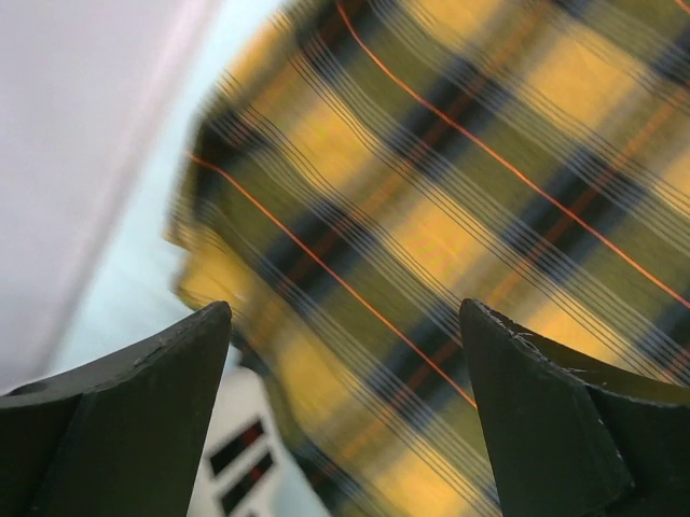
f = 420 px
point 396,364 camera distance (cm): 25.0
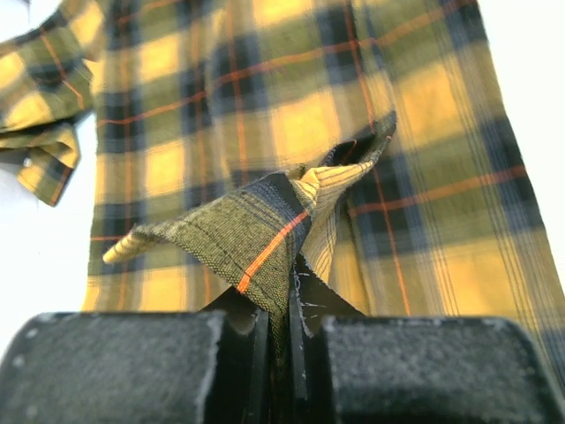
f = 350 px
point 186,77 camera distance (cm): 37.4
